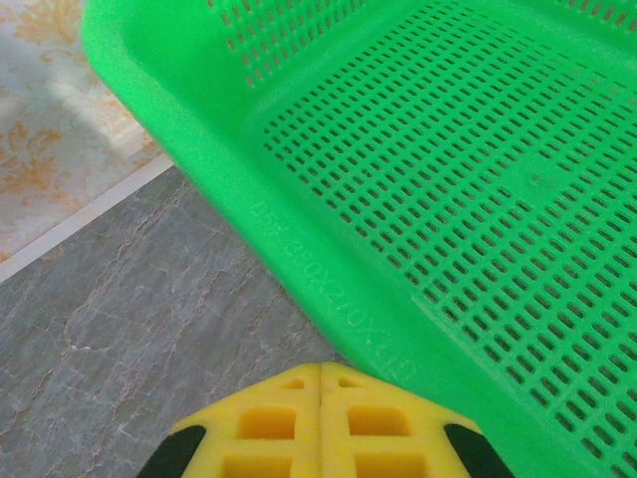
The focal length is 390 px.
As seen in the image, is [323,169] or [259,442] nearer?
[259,442]

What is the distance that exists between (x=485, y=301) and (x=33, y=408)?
22.4 cm

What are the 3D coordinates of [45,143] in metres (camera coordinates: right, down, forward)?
(-0.162, -0.053, 0.224)

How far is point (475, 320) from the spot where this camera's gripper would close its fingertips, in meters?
0.10

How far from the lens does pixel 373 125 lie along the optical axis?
213mm

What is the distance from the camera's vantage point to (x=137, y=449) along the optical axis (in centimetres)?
17.7

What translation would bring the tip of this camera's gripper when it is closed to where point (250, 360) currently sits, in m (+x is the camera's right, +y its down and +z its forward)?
(-0.035, 0.025, 0.093)

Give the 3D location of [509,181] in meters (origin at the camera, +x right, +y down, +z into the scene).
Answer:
(0.090, -0.026, 0.187)

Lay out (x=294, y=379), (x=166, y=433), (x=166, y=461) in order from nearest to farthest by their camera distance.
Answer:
(x=166, y=461), (x=294, y=379), (x=166, y=433)

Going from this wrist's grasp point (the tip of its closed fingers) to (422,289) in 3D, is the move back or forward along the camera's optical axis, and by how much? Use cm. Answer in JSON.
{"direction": "forward", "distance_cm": 7.7}

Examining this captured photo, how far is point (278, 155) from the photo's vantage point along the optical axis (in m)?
0.21

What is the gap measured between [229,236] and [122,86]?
100mm

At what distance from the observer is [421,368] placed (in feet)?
0.28

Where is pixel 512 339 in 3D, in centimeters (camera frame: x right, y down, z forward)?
(7.7, 4.2, 15.7)

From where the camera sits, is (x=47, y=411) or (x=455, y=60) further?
(x=455, y=60)

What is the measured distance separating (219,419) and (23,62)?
0.22 meters

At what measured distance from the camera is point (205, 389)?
184 millimetres

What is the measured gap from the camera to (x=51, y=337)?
20.8cm

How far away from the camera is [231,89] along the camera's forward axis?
0.690 ft

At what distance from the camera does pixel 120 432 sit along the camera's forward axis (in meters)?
0.18

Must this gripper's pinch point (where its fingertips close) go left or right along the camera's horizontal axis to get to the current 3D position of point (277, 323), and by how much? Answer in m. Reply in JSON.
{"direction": "left", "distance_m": 0.023}

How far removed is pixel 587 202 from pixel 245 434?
0.593 feet

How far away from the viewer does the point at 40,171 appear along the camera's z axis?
23.3 cm

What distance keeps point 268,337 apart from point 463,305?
92 millimetres

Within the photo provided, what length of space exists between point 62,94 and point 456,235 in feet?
0.73

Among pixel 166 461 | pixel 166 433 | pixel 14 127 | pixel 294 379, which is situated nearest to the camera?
pixel 166 461

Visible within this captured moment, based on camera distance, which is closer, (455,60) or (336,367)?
(336,367)
